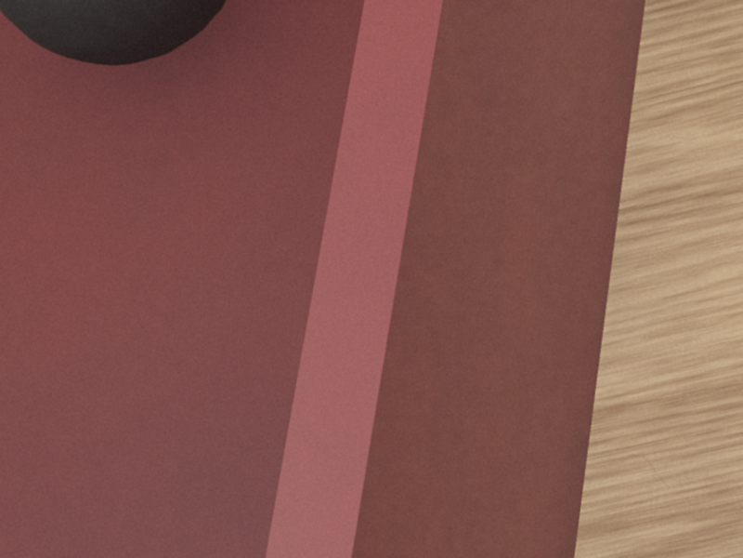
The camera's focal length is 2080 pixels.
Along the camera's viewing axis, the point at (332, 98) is 20.1 in out.
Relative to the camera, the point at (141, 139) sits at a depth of 20.5 in.
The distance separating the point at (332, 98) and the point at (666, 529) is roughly 5.4 in.
